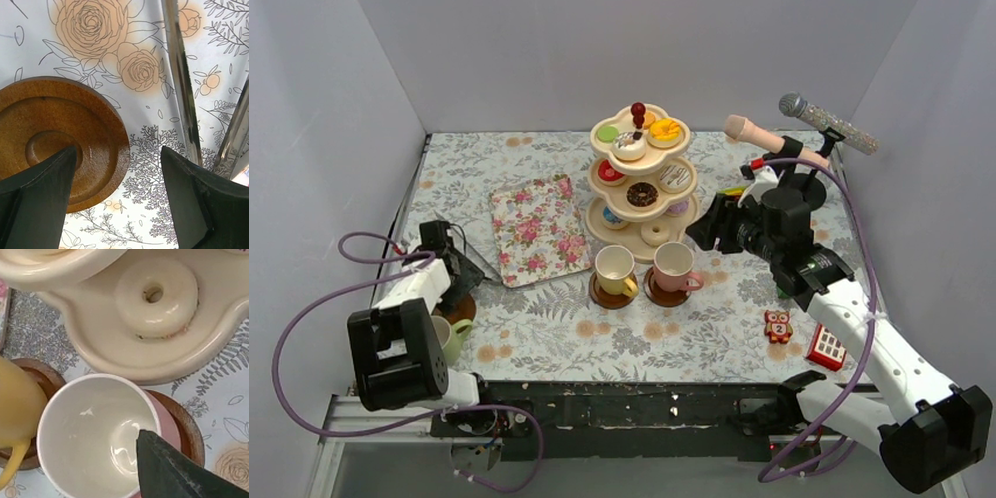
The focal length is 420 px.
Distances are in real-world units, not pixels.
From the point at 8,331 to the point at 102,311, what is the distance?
0.111 metres

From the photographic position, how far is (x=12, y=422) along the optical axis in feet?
1.058

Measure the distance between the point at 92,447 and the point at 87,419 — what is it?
29 millimetres

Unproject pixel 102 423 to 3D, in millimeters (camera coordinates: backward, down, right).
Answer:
(-333, 40, -18)

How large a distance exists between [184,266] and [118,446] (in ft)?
0.523

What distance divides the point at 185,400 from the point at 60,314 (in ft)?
0.501

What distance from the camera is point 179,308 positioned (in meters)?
0.346

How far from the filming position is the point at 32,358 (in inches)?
16.45

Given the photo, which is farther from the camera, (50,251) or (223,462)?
(223,462)

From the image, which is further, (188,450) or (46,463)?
(188,450)

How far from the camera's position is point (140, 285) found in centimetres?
35.8

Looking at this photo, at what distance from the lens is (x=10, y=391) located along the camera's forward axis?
30.9 centimetres

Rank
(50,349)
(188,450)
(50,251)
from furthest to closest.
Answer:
(50,349) > (188,450) > (50,251)

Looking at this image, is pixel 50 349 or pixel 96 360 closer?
pixel 96 360

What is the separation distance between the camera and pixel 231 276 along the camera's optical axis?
36.0 centimetres

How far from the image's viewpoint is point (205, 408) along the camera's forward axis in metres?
0.351

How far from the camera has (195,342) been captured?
1.171 ft

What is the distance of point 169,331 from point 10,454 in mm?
185

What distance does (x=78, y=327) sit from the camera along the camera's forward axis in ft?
1.292

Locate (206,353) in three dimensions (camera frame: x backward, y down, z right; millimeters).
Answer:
(-348, -16, 64)

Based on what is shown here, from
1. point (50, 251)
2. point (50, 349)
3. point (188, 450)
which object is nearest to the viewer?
point (50, 251)

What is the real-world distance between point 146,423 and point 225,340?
9.2 cm

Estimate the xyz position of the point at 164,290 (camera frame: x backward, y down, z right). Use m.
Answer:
(-0.355, -0.068, 0.031)
